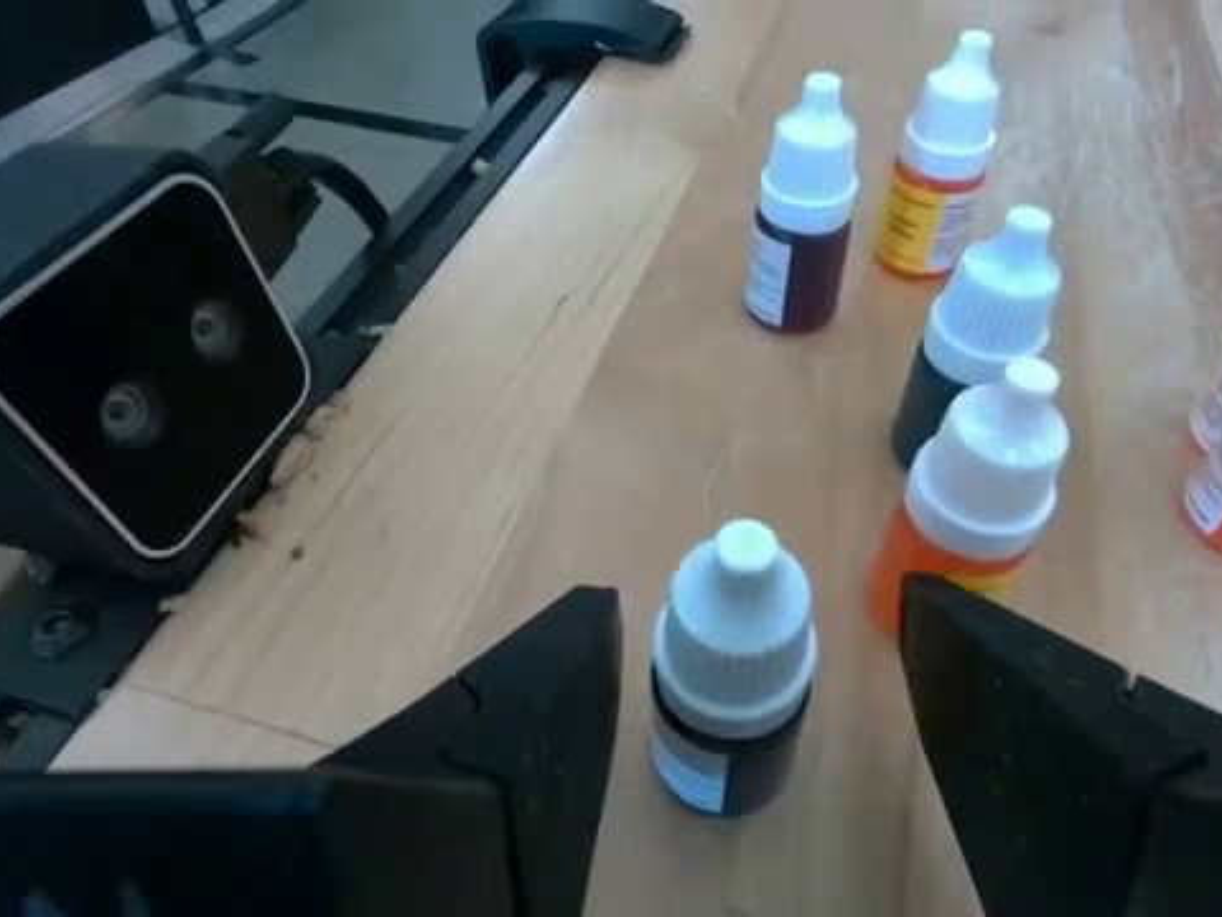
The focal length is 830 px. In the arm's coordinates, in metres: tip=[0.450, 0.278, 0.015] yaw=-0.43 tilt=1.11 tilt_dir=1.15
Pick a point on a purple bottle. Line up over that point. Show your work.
Purple bottle: pixel (731, 668)
Spot straight below the gripper: (758, 660)
Offset right in the image ≈ -0.005 m
Offset up in the image ≈ -0.022 m
Image right, in the arm's axes = (cos(yaw), sin(yaw)) = (cos(-0.43), sin(-0.43)) = (0.909, -0.417)
Image up, in the arm's axes = (-sin(yaw), cos(yaw)) = (0.417, 0.909)
Move = offset right × image right + offset up × image up = -0.005 × (0.909, -0.417) + (-0.022) × (0.417, 0.909) = (-0.014, -0.018) m
New position = tip + move = (0.450, 0.278) + (-0.014, -0.018) = (0.436, 0.260) m
Length of the move = √((-0.014)² + (-0.018)²) = 0.023 m
Lined up to begin with (within 0.02 m)? 0.023 ≥ 0.02, so no
